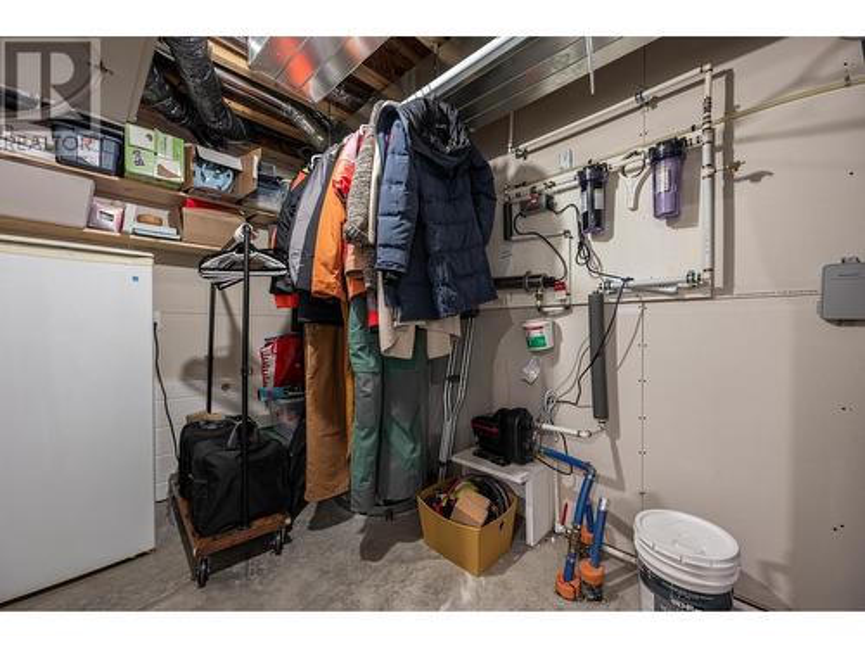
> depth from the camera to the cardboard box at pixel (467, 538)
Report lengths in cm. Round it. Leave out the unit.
147
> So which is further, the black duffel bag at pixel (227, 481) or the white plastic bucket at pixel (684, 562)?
black duffel bag
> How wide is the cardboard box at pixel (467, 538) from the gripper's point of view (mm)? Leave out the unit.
347
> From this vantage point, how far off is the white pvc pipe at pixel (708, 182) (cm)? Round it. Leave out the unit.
134
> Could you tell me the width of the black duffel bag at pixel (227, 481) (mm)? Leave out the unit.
429
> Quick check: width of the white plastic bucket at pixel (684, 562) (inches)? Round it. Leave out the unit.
13
